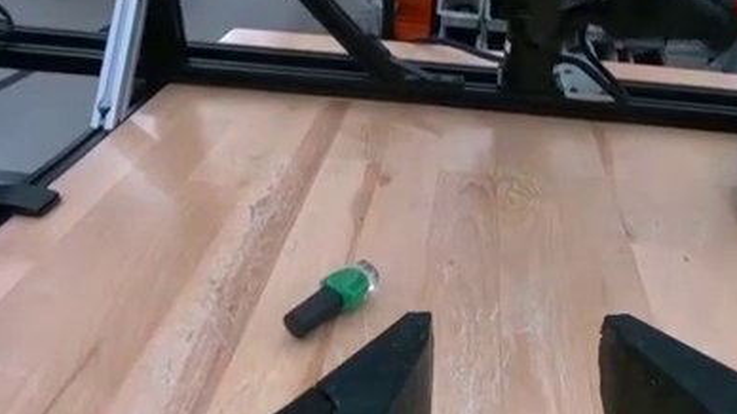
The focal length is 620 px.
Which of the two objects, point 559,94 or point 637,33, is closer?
point 637,33

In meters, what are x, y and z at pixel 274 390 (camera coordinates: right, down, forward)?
(-0.045, 0.091, 0.309)

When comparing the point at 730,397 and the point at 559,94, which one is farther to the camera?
the point at 559,94

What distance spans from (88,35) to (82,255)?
355 millimetres

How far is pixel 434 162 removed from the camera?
509mm

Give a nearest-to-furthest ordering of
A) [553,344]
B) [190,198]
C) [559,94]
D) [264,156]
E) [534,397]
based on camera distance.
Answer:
[534,397] < [553,344] < [190,198] < [264,156] < [559,94]

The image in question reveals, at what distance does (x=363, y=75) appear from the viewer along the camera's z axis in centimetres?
62.2

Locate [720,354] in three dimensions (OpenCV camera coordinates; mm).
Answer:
(199, 83, 321)

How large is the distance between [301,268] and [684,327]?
0.773ft

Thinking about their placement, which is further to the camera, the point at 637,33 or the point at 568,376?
the point at 637,33

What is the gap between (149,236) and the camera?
0.42 m

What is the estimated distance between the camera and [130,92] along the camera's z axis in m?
0.58

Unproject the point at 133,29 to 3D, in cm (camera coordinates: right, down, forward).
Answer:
(-20.3, -15.6, 58.0)

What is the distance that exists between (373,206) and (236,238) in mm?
98

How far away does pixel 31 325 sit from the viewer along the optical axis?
1.150 ft

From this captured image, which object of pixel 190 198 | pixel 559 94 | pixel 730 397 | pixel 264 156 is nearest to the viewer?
pixel 730 397

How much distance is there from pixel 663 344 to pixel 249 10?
10.333 ft

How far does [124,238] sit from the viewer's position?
42.0 centimetres

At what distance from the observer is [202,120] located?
0.57 meters

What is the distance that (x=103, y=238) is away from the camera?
0.42 metres

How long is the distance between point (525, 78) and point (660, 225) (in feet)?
0.72

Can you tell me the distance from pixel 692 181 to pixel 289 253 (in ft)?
1.10

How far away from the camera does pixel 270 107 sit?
0.60 m
